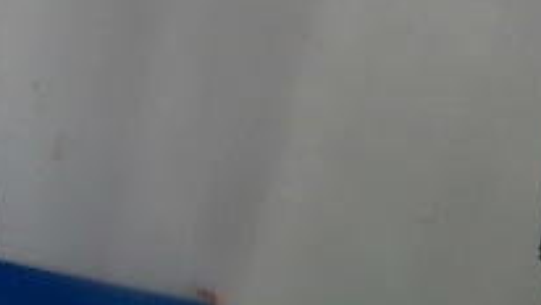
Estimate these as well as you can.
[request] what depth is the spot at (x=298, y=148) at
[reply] Roughly 9.4 in
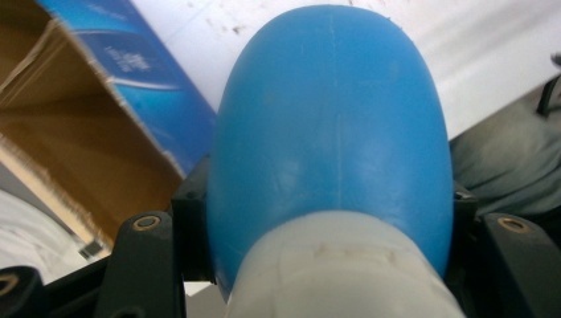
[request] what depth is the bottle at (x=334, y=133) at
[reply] Roughly 2.6 in
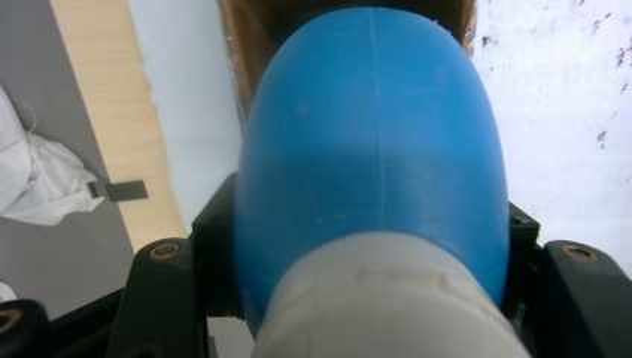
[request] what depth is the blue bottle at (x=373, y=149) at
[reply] Roughly 2.6 in
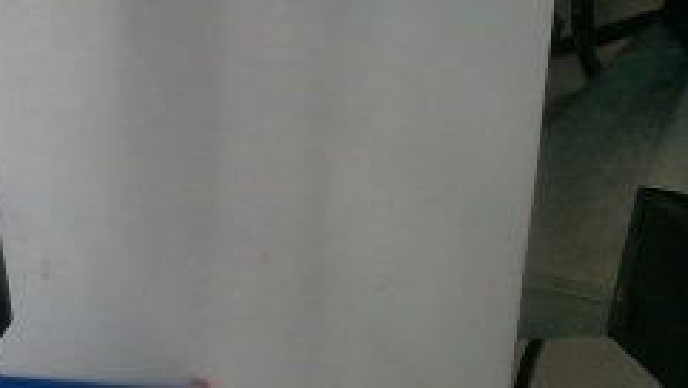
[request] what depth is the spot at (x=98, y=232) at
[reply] Roughly 10.8 in
